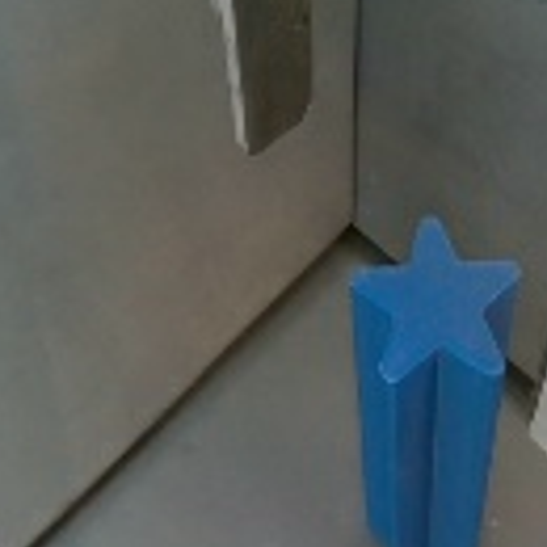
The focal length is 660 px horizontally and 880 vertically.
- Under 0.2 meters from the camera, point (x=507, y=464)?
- No
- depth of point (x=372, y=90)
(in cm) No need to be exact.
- Around 31 centimeters
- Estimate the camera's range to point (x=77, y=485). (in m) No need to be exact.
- Around 0.26 meters
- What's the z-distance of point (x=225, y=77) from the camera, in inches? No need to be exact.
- Around 12 inches
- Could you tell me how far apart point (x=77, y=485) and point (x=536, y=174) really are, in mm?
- Around 203 millimeters
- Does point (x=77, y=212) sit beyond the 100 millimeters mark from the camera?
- Yes
